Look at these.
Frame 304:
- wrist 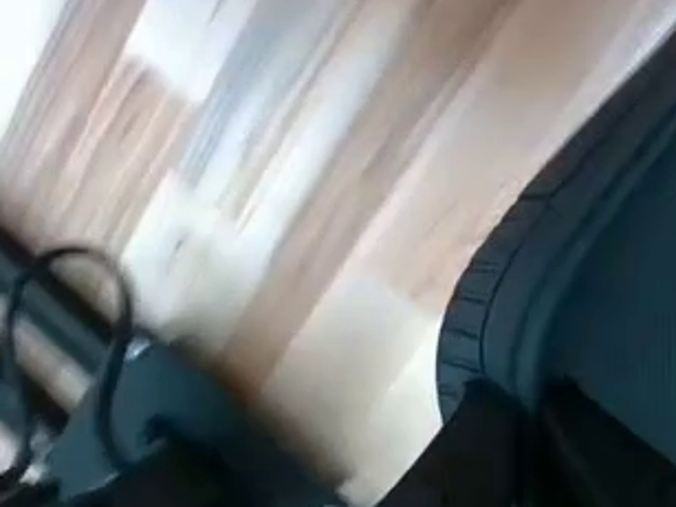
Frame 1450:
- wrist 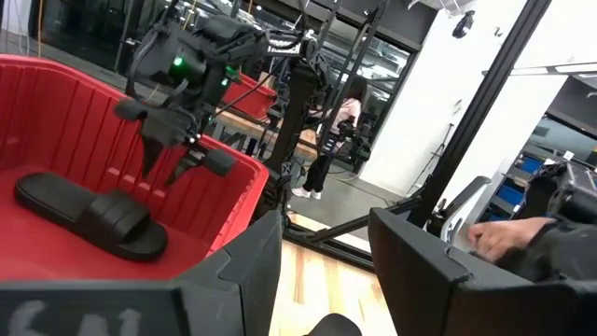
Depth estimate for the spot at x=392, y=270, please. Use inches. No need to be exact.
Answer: 3 inches
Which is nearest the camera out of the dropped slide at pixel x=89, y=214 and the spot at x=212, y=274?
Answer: the spot at x=212, y=274
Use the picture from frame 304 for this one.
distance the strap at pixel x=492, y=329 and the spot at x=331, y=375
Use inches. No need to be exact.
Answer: 8 inches
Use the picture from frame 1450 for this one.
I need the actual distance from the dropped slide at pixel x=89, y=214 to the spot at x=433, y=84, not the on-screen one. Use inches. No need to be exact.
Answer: 213 inches
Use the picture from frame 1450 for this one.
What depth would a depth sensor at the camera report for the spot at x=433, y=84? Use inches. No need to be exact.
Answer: 197 inches
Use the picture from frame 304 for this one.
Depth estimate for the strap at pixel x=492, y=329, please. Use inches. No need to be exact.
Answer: 4 inches
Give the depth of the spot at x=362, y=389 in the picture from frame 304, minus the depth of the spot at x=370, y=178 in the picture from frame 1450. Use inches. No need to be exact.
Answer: -207 inches
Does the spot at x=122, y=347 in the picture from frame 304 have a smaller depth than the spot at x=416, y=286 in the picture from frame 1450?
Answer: no
